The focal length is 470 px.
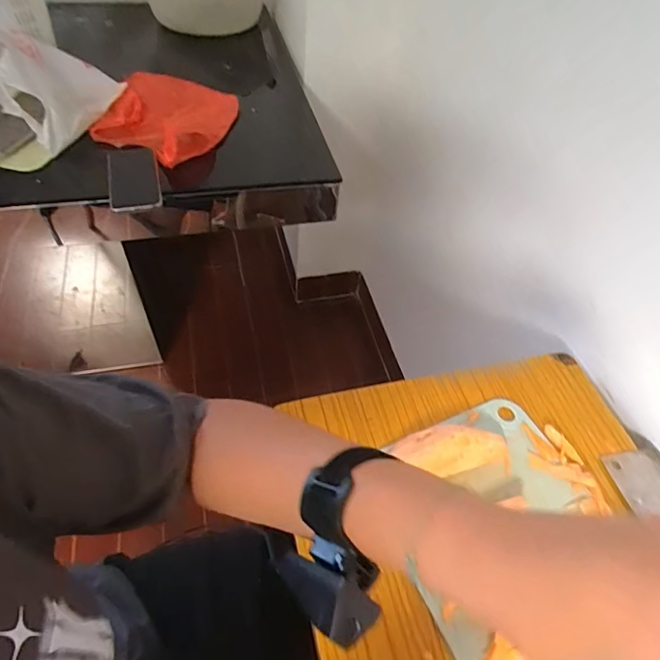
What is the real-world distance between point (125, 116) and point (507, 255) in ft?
3.798

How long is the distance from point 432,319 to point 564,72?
840 mm

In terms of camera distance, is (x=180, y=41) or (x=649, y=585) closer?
(x=649, y=585)

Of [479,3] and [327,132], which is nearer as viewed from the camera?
[479,3]

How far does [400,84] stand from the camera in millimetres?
1215

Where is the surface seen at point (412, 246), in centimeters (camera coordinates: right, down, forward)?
(27.4, -27.8, 157.4)

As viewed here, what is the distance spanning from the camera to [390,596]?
0.426 m

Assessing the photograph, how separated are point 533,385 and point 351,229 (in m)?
1.062

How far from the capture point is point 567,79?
1.152 metres

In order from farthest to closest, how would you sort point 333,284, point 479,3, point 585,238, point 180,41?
point 333,284 → point 585,238 → point 180,41 → point 479,3

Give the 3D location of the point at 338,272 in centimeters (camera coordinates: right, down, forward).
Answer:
(3.0, -20.0, 163.7)

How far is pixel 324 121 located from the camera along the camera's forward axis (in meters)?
1.271

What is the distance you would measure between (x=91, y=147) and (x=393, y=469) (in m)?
0.793

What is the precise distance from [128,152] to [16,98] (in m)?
0.175

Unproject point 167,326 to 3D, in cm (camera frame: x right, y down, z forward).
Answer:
(-68.8, -1.6, 200.7)

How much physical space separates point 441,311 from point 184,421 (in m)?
1.438

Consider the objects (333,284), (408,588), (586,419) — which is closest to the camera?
(408,588)

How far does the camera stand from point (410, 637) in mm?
411

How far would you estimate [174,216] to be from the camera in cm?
112.9

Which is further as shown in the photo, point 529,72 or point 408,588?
point 529,72

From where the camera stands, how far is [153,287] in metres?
1.922

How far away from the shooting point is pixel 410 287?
1.663 m

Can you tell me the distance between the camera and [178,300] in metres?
1.942
